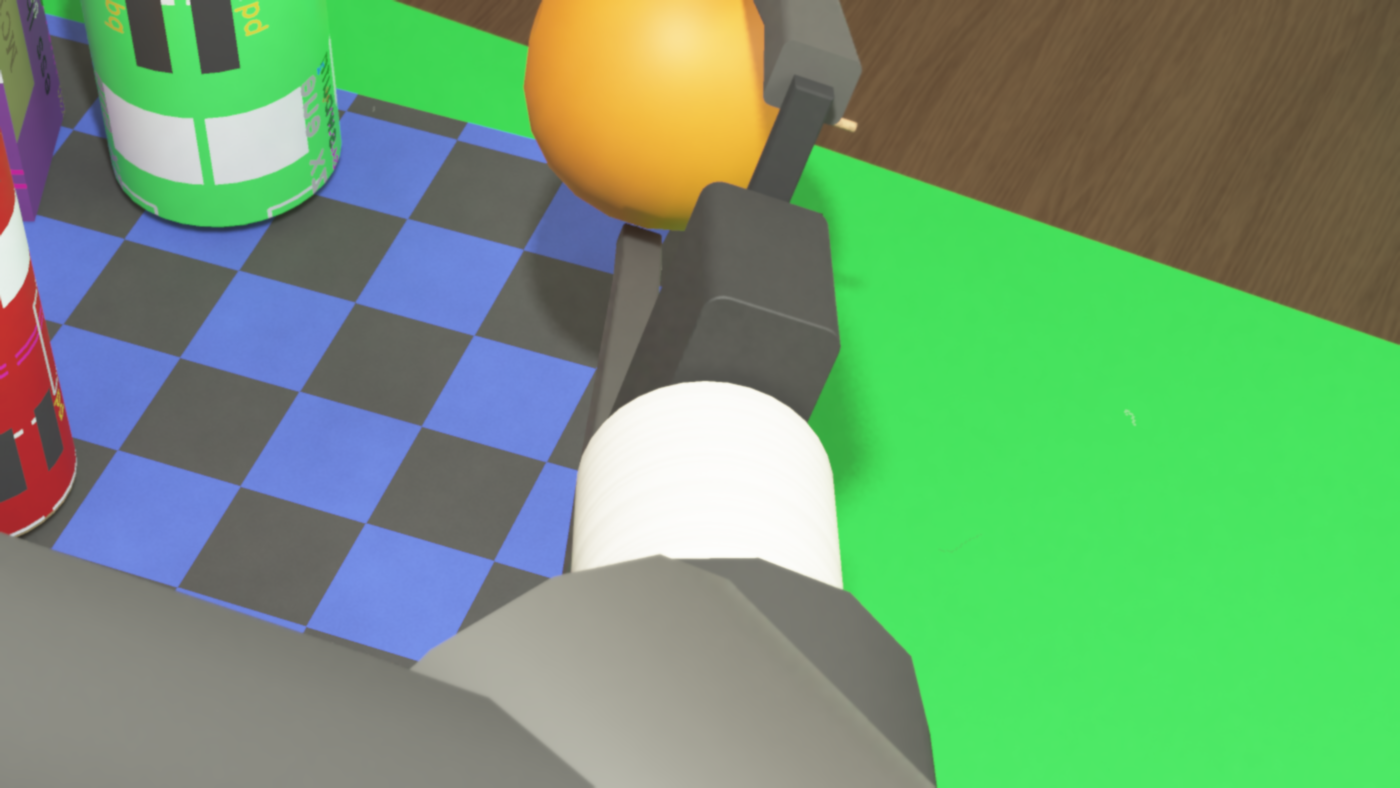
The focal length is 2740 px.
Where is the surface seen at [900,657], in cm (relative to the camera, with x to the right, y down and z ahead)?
(3.3, 4.3, 44.5)

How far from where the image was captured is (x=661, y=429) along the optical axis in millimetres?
498

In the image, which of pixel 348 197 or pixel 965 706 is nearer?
pixel 965 706

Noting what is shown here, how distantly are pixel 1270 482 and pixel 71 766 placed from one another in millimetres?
497

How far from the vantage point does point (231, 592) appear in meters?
0.741

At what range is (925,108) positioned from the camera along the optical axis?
193.9 cm

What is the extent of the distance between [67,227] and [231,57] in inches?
3.61

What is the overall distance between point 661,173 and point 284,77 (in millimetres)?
184

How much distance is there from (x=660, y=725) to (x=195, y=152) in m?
0.466

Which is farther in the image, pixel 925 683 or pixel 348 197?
pixel 348 197

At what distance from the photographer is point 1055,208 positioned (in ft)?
6.141

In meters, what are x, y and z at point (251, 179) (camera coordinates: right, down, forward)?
(-0.134, -0.064, 0.817)

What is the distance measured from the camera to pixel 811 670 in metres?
0.413

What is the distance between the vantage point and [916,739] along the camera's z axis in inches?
16.91

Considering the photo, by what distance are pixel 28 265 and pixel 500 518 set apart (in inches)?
5.76

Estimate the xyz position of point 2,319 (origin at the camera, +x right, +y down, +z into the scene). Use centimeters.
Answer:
(-17.7, -1.9, 69.6)

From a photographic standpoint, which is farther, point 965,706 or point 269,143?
point 269,143

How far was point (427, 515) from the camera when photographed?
2.496 ft

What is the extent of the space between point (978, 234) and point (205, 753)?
0.524 meters

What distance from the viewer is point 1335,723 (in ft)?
2.357

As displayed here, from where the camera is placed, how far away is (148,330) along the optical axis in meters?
0.807
